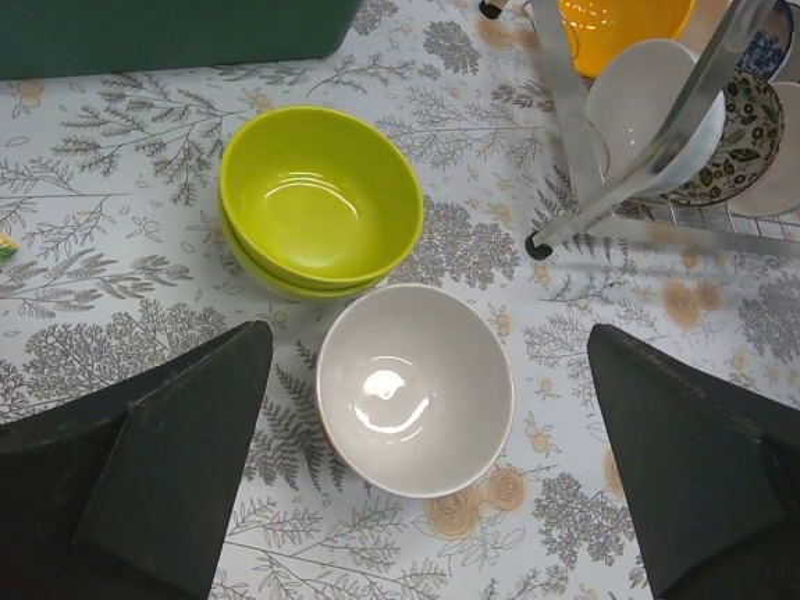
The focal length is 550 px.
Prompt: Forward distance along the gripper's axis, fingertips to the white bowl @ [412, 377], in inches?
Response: 3.8 inches.

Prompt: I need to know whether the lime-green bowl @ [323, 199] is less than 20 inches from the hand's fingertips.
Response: Yes.

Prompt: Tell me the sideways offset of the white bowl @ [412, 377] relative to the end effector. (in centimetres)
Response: Left 1.4 centimetres.

